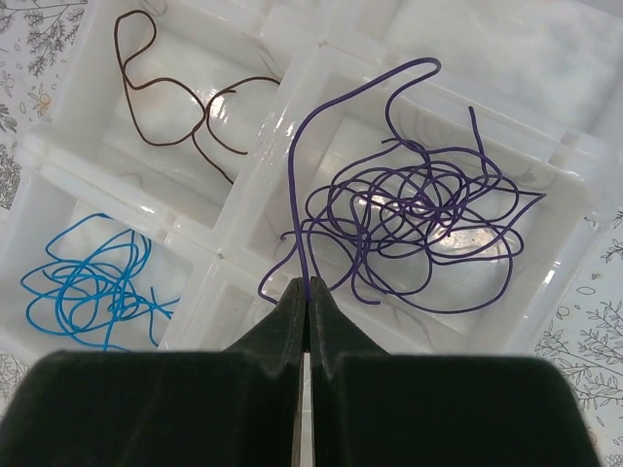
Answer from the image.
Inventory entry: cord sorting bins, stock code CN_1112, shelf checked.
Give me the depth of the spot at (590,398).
Approx. 24.6 centimeters
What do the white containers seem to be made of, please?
They seem to be made of plastic.
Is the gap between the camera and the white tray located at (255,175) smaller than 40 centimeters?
Yes
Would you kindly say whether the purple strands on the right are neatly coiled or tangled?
Tangled
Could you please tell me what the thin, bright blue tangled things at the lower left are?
Blue strings or cords
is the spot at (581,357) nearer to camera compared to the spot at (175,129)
Yes
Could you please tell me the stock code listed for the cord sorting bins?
The stock code listed is CN_1112.
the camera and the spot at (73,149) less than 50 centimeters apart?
Yes
